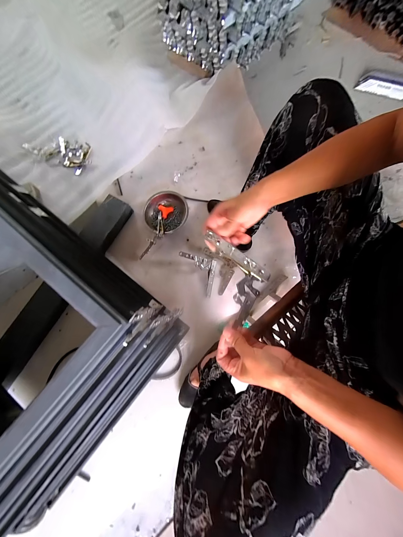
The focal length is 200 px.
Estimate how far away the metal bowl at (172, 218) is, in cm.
81.8
